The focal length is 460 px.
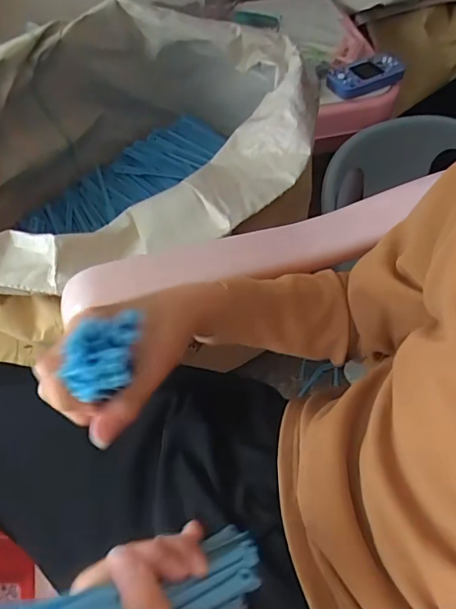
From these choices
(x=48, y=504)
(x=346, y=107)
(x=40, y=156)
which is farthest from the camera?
(x=346, y=107)

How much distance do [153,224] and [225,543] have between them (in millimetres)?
286

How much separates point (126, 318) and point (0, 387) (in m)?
0.282

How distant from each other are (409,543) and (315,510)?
63 mm

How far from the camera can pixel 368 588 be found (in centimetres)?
27.1

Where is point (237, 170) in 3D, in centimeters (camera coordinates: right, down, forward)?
(1.0, -14.4, 49.6)

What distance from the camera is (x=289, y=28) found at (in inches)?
36.02

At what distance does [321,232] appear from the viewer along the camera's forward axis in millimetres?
406

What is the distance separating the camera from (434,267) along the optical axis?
26.1cm

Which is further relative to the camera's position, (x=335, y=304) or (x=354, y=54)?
(x=354, y=54)

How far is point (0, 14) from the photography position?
3.627 ft

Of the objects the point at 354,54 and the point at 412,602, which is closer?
the point at 412,602

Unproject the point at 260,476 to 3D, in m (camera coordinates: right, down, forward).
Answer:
(0.025, 0.133, 0.356)

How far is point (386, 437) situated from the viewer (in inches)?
11.21

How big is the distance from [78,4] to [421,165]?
94.5 centimetres

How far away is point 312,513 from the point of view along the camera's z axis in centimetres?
30.1

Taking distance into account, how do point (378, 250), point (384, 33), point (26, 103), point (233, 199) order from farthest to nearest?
point (384, 33)
point (26, 103)
point (233, 199)
point (378, 250)

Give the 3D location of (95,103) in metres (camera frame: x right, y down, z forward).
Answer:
(-0.180, -0.274, 0.627)

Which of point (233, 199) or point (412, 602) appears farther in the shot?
point (233, 199)

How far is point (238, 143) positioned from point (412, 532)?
410 millimetres

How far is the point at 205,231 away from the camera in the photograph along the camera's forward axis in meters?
0.429

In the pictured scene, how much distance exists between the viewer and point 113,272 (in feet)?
1.291

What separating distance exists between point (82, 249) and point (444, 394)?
324 millimetres
